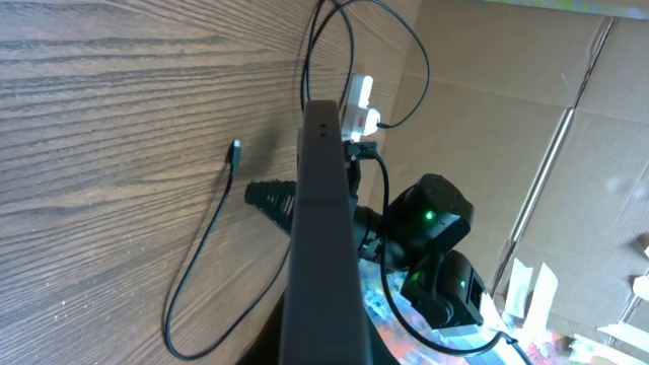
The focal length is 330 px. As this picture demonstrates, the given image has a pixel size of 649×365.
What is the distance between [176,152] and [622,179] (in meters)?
1.022

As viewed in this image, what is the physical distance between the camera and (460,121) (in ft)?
3.096

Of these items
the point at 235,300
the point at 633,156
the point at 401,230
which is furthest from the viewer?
the point at 633,156

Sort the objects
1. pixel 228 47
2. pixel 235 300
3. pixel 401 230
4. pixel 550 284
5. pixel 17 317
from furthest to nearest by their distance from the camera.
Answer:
pixel 550 284
pixel 235 300
pixel 401 230
pixel 228 47
pixel 17 317

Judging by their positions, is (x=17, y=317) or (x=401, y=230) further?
(x=401, y=230)

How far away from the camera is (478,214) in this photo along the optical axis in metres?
0.978

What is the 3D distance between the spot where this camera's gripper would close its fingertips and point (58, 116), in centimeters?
20.5

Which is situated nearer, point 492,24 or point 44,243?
point 44,243

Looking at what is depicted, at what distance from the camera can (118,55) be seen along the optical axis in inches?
8.62

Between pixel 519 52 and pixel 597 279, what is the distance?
0.647 meters

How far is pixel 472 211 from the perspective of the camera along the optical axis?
342mm

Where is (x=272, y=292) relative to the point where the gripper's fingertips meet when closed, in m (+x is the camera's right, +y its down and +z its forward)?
(-0.094, 0.162, 0.496)

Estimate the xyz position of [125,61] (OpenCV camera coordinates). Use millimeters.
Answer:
(-137, -84, 224)

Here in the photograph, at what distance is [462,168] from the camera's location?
968 millimetres

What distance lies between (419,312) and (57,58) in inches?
15.32

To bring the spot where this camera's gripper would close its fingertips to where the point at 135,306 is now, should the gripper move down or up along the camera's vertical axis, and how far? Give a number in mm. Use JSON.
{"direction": "down", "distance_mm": 80}

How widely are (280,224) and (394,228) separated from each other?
0.126 metres

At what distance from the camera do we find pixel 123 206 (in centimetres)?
25.8

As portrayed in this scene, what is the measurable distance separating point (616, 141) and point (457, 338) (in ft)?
2.506

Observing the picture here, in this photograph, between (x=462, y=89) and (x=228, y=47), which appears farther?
(x=462, y=89)

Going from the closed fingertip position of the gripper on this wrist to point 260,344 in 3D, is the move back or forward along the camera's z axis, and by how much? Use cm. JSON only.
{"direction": "back", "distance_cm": 3.3}

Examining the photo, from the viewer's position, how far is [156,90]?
25.3 centimetres

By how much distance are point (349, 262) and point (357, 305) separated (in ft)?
0.035

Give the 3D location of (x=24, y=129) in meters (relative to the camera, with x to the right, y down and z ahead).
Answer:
(-0.170, -0.031, 0.185)

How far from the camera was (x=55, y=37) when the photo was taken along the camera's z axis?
18.4 centimetres

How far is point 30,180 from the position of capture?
0.640ft

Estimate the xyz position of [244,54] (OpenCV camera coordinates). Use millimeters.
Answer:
(-81, -130, 331)
